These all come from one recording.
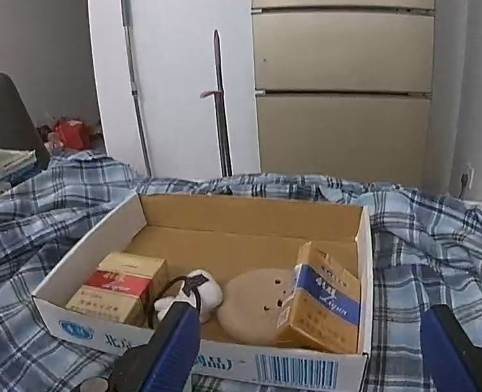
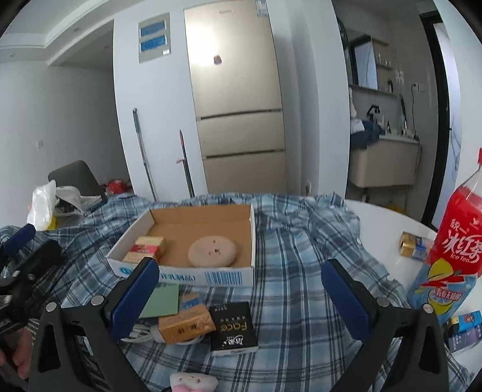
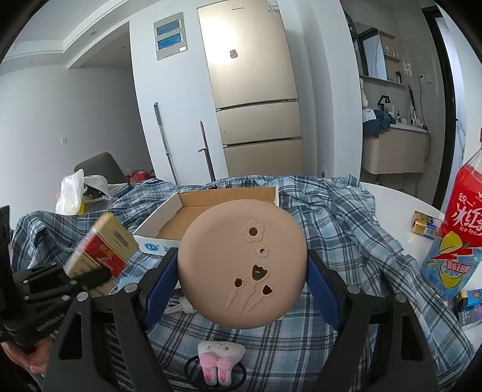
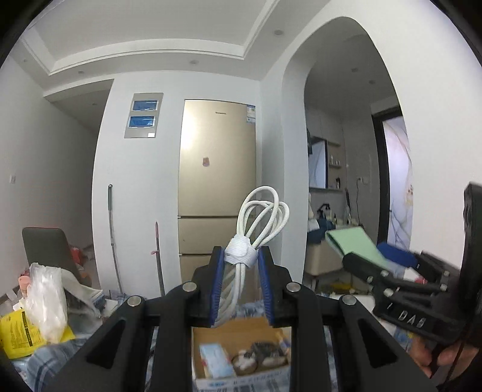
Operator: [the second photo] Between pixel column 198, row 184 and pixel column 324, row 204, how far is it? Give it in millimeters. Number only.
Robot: 1518
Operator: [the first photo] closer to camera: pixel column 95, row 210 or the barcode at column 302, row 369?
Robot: barcode at column 302, row 369
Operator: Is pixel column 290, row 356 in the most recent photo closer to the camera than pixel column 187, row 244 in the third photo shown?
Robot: No.
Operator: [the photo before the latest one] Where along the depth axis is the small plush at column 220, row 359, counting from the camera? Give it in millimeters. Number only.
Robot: 119
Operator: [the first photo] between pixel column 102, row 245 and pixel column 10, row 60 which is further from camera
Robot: pixel column 10, row 60
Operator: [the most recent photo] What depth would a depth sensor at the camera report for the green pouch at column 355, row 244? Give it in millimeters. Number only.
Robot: 176
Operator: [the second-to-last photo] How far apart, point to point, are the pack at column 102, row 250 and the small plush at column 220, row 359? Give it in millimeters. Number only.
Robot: 155
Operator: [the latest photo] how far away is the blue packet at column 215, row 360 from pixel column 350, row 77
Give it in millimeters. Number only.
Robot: 2174
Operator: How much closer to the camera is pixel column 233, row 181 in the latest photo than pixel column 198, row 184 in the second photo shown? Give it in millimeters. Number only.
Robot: 565
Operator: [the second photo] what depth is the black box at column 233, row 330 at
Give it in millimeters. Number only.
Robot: 166
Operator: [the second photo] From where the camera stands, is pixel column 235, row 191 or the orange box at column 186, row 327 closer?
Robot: orange box at column 186, row 327
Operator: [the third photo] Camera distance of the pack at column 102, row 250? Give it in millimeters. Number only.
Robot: 147
